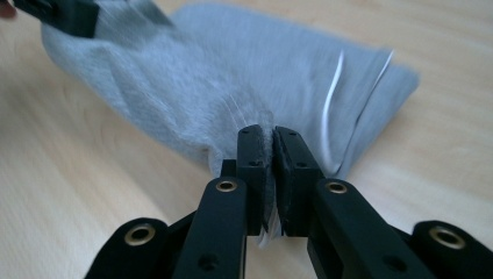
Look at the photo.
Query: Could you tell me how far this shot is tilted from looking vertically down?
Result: approx. 34 deg
